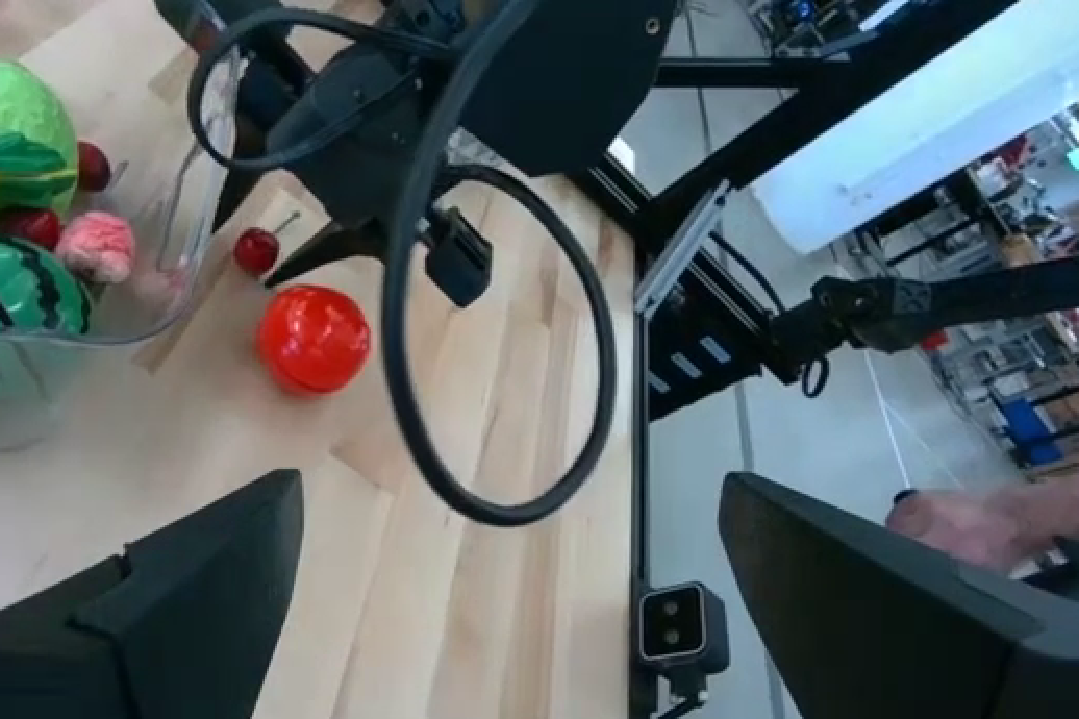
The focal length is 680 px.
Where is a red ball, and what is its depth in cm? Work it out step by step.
Location: (315, 336)
Endpoints: (313, 286), (313, 392)
Apparent size = 392 − 286 = 106 px
Real size ≈ 5.1 cm
Distance from the camera = focal length × real size ÷ apparent size = 680 × 5.1 ÷ 106 = 32.7 cm
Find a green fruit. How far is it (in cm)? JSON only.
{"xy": [1, 103], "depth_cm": 22.7}
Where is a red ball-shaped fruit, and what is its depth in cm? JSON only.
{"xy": [255, 246], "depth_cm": 34.9}
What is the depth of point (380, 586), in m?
0.32
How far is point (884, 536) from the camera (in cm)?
8.1
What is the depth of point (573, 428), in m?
0.48
